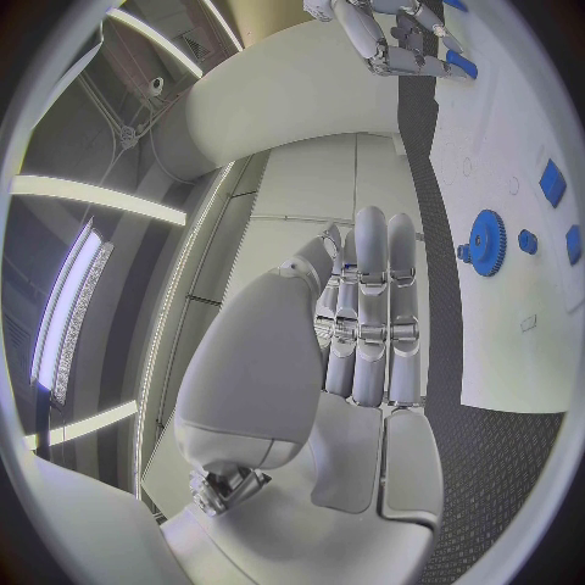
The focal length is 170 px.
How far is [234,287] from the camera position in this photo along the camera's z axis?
3.891 ft

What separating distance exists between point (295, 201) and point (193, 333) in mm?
1387

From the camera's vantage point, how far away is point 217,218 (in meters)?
1.734

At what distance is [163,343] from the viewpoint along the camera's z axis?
4.381 feet

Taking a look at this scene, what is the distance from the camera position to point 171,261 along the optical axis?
4.050 feet

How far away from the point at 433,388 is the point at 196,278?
6.375 feet

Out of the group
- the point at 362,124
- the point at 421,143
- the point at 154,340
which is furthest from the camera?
the point at 154,340

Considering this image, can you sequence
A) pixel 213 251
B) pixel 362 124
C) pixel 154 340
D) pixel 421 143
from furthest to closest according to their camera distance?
pixel 213 251 → pixel 154 340 → pixel 362 124 → pixel 421 143

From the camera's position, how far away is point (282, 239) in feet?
3.801

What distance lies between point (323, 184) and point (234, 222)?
0.996m

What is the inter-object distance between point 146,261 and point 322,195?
168.2 centimetres

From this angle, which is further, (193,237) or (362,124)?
(193,237)

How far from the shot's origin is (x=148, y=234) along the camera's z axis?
1.241 meters

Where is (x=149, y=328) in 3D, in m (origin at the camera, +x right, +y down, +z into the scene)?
(-1.275, 0.236, 1.114)

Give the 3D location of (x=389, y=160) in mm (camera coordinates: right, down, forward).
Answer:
(763, -872, 1049)

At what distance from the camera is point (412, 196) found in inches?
36.89

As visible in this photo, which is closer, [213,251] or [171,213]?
[171,213]

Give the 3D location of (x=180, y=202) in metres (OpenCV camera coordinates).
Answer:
(-1.213, -0.784, 1.424)

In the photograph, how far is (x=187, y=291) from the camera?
1555 mm

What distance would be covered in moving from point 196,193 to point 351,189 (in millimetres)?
1485

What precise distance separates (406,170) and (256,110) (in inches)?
45.91

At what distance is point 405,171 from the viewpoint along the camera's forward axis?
99.0cm
